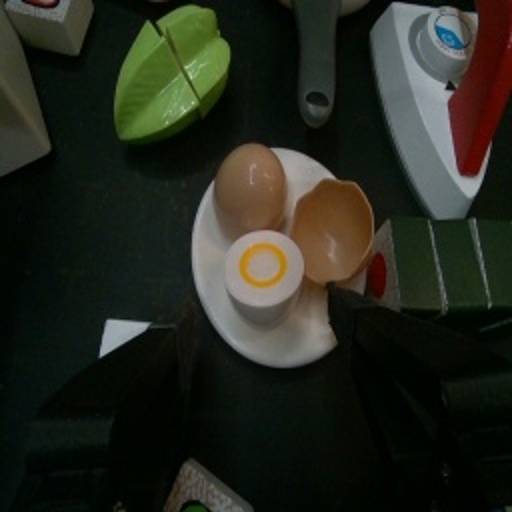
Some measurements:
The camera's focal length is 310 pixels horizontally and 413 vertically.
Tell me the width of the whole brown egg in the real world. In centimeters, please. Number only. 3.7
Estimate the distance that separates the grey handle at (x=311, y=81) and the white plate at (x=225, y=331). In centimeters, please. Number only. 11.5
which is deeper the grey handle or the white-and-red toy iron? white-and-red toy iron
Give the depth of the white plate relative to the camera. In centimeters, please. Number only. 16.4
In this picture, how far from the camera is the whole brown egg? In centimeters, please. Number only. 16.0
